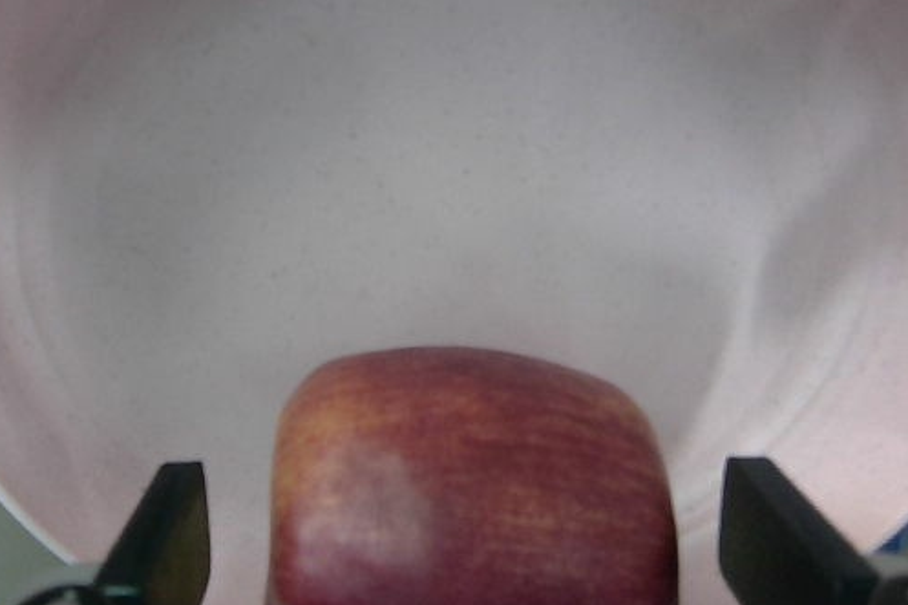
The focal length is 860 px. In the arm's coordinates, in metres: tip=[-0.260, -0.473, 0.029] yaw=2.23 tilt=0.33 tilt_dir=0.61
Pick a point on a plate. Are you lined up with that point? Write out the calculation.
Plate: at (262, 106)
Going straight down, the gripper lands at: (457, 382)
Gap right in the picture ≈ -0.036 m
Gap up in the picture ≈ 0.063 m
Picture right, in the arm's axes = (cos(yaw), sin(yaw)) = (cos(2.23), sin(2.23)) = (-0.612, 0.790)
Picture up, in the arm's axes = (-sin(yaw), cos(yaw)) = (-0.790, -0.612)
Move = gap right · picture right + gap up · picture up = -0.036 · (-0.612, 0.790) + 0.063 · (-0.790, -0.612) = (-0.028, -0.067) m
New position = tip + move = (-0.260, -0.473) + (-0.028, -0.067) = (-0.288, -0.540) m
Length of the move = √((-0.028)² + (-0.067)²) = 0.073 m
Lined up (within 0.02 m)? 0.073 ≥ 0.02, so no
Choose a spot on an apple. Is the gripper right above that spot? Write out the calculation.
Apple: at (477, 541)
Going straight down, the gripper lands at: (457, 382)
Gap right in the picture ≈ 0.001 m
Gap up in the picture ≈ 0.022 m (measured parallel to the ground, though from here the point appears below the landing spot)
Picture right, in the arm's axes = (cos(yaw), sin(yaw)) = (cos(2.23), sin(2.23)) = (-0.612, 0.790)
Picture up, in the arm's axes = (-sin(yaw), cos(yaw)) = (-0.790, -0.612)
Move = gap right · picture right + gap up · picture up = 0.001 · (-0.612, 0.790) + 0.022 · (-0.790, -0.612) = (-0.018, -0.013) m
New position = tip + move = (-0.260, -0.473) + (-0.018, -0.013) = (-0.278, -0.486) m
Length of the move = √((-0.018)² + (-0.013)²) = 0.022 m
Lined up (within 0.02 m)? 0.022 ≥ 0.02, so no
